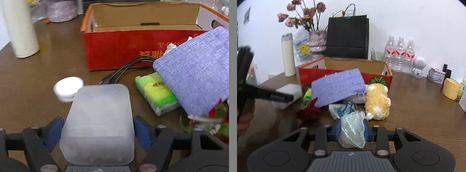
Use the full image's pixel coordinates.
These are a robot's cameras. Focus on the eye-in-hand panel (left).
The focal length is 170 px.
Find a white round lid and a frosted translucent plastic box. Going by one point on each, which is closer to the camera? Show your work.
White round lid: pixel (68, 87), depth ≈ 23.5 cm
Frosted translucent plastic box: pixel (98, 123), depth ≈ 12.7 cm
Compare the depths: 12.7 < 23.5
Answer: frosted translucent plastic box
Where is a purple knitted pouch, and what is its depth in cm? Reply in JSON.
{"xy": [204, 70], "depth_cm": 18.5}
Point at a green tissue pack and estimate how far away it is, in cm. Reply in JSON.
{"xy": [156, 93], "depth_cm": 20.1}
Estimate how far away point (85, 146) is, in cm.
11.6
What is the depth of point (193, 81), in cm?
18.4
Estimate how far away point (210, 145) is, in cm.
7.3
